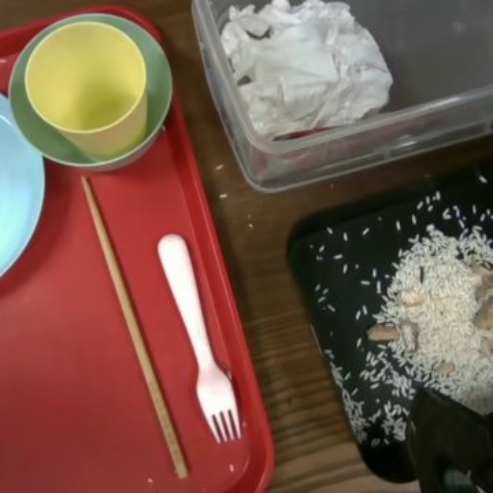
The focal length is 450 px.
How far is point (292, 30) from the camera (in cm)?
33.6
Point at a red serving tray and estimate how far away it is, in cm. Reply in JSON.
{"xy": [32, 341], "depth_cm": 34.0}
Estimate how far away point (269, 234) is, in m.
0.35
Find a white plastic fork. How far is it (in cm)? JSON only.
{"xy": [215, 390], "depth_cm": 31.9}
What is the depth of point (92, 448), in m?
0.33
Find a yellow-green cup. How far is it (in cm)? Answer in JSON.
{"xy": [84, 70], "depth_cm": 29.0}
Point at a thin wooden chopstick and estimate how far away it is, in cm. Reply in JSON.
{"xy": [148, 370], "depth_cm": 33.0}
